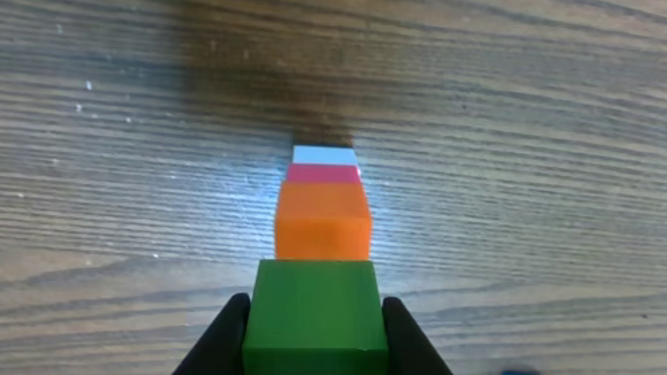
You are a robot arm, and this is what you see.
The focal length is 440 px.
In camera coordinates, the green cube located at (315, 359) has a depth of 8 cm.
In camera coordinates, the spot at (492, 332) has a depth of 23 cm.
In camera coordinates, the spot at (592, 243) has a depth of 21 cm.
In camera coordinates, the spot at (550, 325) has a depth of 23 cm.
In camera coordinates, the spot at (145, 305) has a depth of 21 cm.
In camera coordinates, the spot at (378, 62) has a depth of 18 cm.
